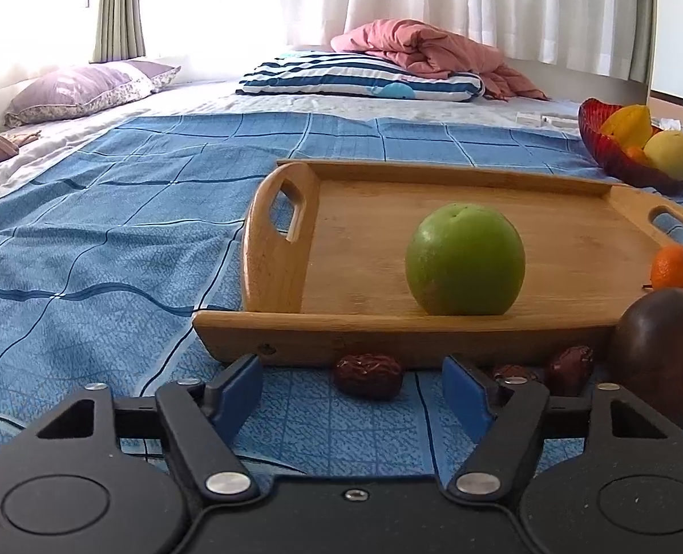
Query: Give me the depth of the wooden tray located at 575,235. (Unit: m) No need to be exact. Use a full sentence.
Result: The distance from the camera to the wooden tray located at 575,235 is 0.30m.
Query: How far off is the green apple located at 465,259 from whoever took this picture, in m? No need to be exact. Use a full sentence.
Result: In camera coordinates, the green apple located at 465,259 has a depth of 0.18m.
Query: does the camera sit more than 0.4m from the small orange located at 676,269
(yes/no)
Result: no
Query: how far away is the dark brown fruit located at 669,349 from the camera in this shot
(Unit: m) No need to be exact. Use a full sentence.
Result: The dark brown fruit located at 669,349 is at a depth of 0.13m.
Query: What's the z-distance of the pink quilt located at 432,49 from the camera, in m? No need to be exact. Use a full sentence.
Result: The estimated depth of the pink quilt located at 432,49 from the camera is 1.06m.
Query: Of the point at 670,521 and the red date located at 368,375, which has the smaller depth? Use a full sentence.
Result: Looking at the point at 670,521 and the red date located at 368,375, the camera sits closer to the point at 670,521.
Query: Any idea how far the small orange located at 676,269 is from the pink quilt located at 432,49, in m? No need to be exact. Use a full sentence.
Result: The estimated distance from the pink quilt located at 432,49 to the small orange located at 676,269 is 1.07m.
Query: does the point at 641,459 exceed 0.1m in distance from the camera
(yes/no)
Result: no
